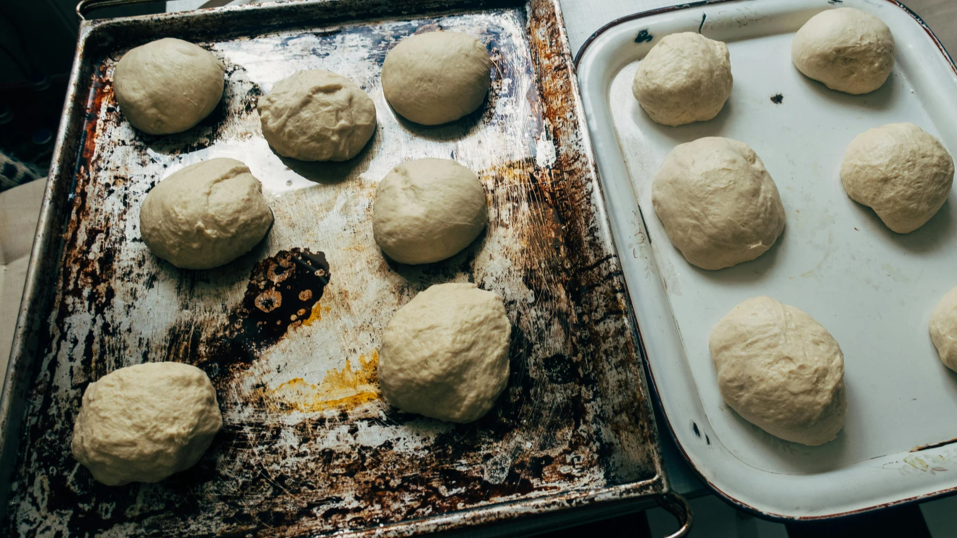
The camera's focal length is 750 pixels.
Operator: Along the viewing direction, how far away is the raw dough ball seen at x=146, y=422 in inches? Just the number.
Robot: 18.8
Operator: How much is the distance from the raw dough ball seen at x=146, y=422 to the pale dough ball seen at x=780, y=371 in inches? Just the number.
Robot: 16.4
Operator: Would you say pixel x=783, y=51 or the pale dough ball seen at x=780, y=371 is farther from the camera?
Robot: pixel x=783, y=51
